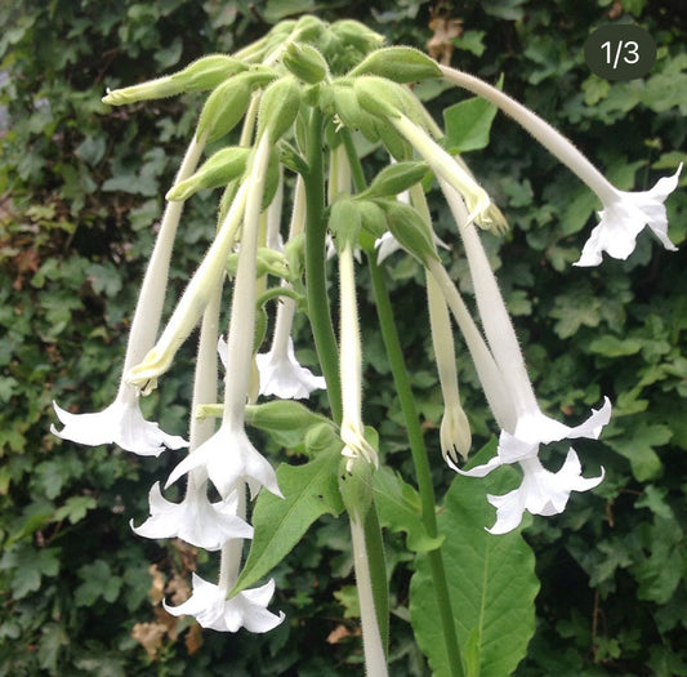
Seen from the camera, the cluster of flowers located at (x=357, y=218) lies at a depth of 339 mm.
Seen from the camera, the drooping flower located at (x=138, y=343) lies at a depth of 333 mm.
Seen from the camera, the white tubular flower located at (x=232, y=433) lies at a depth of 302 mm.
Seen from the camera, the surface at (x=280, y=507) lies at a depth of 333 mm.
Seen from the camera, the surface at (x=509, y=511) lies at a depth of 312 mm.
